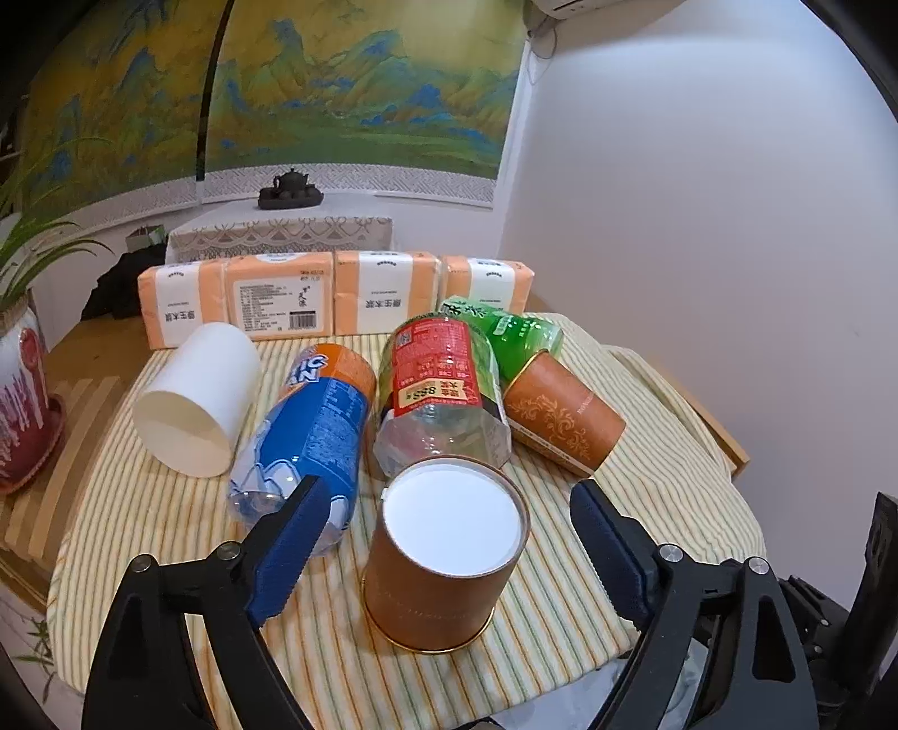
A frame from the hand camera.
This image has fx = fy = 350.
teleop here, will the orange paper cup at pixel column 556, row 416 fit between the pads at 3 cm open?
no
In this image, which is closer: the orange paper cup at pixel column 556, row 416 or the striped cloth at pixel column 556, row 627?
striped cloth
